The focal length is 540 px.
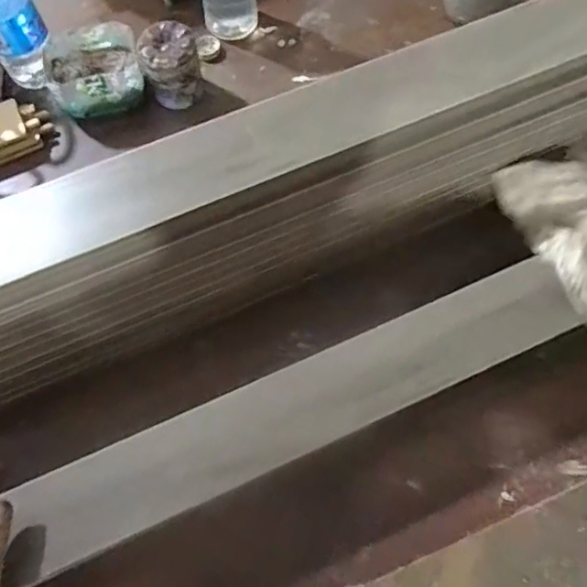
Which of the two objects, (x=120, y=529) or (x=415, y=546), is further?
(x=415, y=546)

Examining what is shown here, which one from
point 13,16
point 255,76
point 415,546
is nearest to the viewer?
point 415,546

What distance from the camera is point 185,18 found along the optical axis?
661 millimetres

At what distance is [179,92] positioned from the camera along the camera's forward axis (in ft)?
1.887

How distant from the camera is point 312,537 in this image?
48.7cm

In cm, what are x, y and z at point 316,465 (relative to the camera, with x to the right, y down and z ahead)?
(1.9, 15.4, 51.3)

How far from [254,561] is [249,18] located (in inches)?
22.74

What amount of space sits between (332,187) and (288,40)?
32.8cm

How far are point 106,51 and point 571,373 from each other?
1.877 feet

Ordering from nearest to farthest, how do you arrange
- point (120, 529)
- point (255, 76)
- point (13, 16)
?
point (120, 529), point (13, 16), point (255, 76)

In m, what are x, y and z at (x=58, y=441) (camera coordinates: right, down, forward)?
(-0.217, 0.134, 0.497)

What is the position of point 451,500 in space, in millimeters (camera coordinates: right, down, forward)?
(131, 172, 483)

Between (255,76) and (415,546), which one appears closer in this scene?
(415,546)

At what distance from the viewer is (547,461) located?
491mm

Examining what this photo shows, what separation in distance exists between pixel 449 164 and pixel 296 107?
0.144m

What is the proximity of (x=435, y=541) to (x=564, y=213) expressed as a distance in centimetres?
29.6

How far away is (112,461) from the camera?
1.271ft

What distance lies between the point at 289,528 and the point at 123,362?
0.207 m

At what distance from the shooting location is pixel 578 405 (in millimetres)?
495

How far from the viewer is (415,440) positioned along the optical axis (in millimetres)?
507

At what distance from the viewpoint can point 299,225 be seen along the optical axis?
0.424 metres

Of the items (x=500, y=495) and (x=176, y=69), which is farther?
(x=176, y=69)

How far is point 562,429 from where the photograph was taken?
1.624ft
